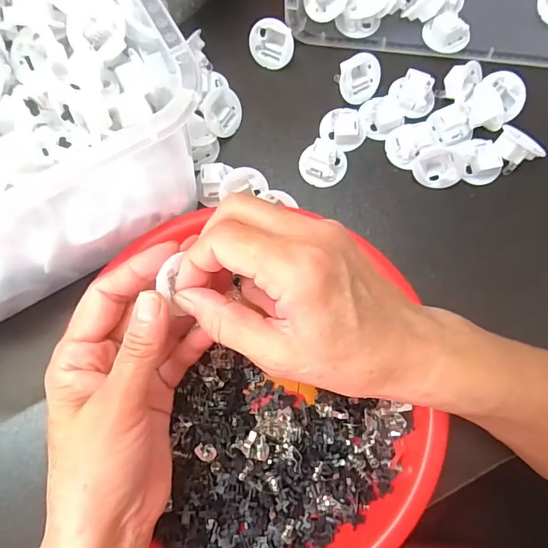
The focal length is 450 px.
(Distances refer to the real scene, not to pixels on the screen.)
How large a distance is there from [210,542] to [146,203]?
204 mm

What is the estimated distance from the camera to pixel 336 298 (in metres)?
0.186

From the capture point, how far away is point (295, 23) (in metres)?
0.329

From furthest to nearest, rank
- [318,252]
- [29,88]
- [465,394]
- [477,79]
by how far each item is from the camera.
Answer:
[477,79]
[29,88]
[465,394]
[318,252]

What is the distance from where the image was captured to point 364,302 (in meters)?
0.195

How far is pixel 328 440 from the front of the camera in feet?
0.866

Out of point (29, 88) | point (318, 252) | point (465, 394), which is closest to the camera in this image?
point (318, 252)

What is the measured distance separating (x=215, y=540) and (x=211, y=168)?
23.4cm

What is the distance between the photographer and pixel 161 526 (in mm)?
257

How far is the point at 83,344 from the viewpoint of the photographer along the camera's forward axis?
0.725 feet

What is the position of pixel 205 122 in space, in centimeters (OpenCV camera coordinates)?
(-4.7, -10.4, 30.9)

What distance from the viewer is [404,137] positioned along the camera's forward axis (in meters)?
0.311

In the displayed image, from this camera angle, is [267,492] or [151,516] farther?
[267,492]

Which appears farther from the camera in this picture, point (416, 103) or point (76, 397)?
point (416, 103)

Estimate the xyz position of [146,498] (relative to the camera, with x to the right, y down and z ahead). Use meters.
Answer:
(-0.061, 0.107, 0.212)

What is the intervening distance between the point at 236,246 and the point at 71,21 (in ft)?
0.562

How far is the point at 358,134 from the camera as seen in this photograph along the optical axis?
31.6 cm

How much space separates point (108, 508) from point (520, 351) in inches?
8.17

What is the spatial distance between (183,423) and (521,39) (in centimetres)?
36.4

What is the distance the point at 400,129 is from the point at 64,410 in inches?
10.65

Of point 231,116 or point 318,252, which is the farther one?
point 231,116

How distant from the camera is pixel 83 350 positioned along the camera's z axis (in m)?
0.219

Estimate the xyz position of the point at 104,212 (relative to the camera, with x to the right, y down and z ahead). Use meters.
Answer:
(-0.098, -0.035, 0.259)
